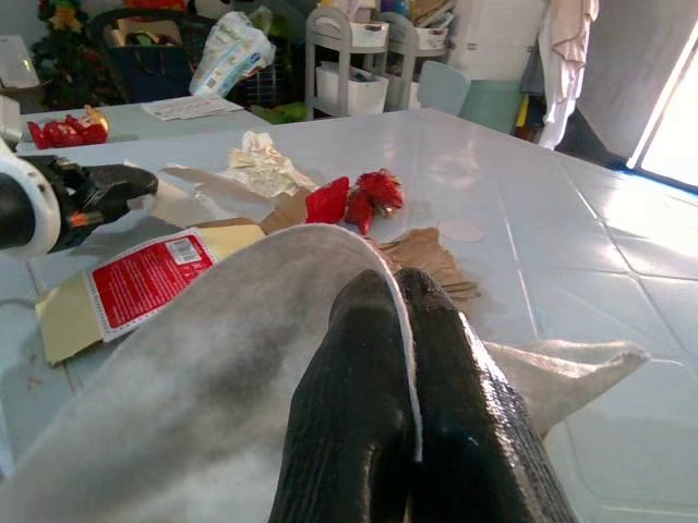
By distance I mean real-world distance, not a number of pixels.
The distance separating the spot at (562, 287) and the spot at (657, 475) is roughly 17.7cm.
Measured from the camera, the spot at (63, 280) is 32.6cm away.
Of the spot at (304, 210) and the spot at (106, 333), the one with the larger depth is the spot at (304, 210).
When the spot at (657, 475) and the spot at (562, 287) are compared by camera distance, the farther is the spot at (562, 287).
